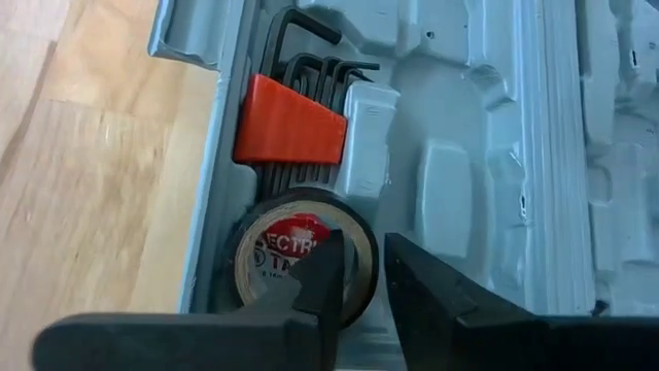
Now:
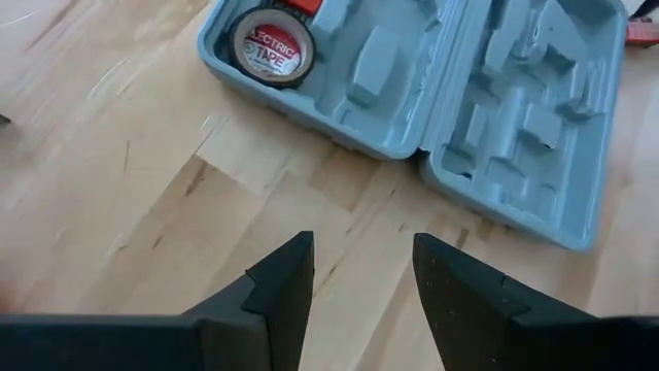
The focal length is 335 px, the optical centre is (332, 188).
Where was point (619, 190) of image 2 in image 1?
out of view
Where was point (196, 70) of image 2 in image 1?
hidden
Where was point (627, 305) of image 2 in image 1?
out of view
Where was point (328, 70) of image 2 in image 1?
hidden
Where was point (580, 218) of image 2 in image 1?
out of view
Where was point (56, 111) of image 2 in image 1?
out of view
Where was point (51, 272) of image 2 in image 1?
out of view
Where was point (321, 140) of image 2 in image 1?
hidden
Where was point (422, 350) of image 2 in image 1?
out of view
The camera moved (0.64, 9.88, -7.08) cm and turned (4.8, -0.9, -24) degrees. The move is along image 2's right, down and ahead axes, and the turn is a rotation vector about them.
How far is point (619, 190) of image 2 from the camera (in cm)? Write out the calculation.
In image 1: out of view, so can't triangulate
Depth by eye ≈ 25.2 cm
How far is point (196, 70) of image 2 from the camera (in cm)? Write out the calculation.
In image 1: hidden, so can't triangulate
Depth by eye ≈ 17.4 cm
